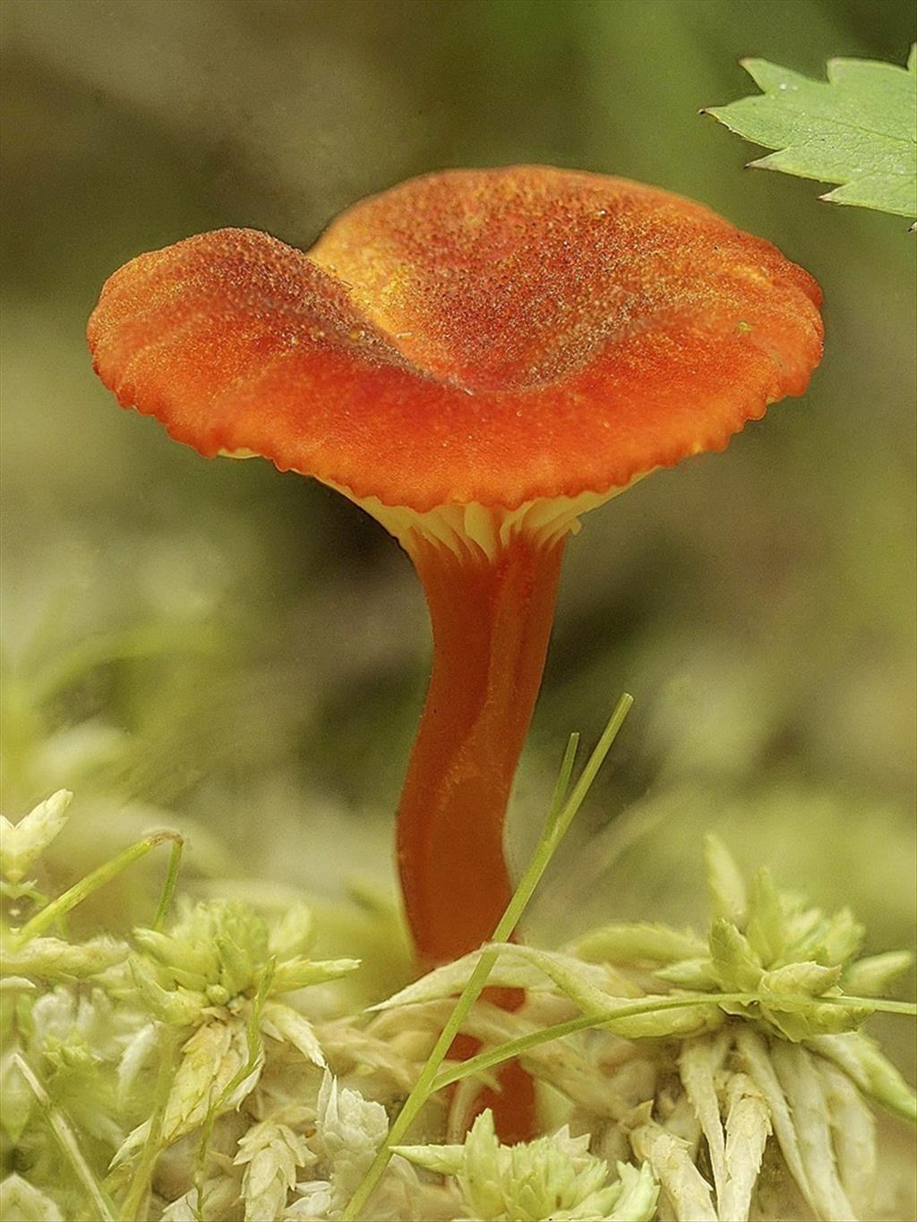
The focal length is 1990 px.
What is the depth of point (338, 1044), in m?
0.08
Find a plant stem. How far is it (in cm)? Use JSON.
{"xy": [106, 877], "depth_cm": 7.7}
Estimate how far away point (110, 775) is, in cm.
9.6
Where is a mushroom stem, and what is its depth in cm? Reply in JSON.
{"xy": [475, 764], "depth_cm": 8.2}
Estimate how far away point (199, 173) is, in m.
0.11
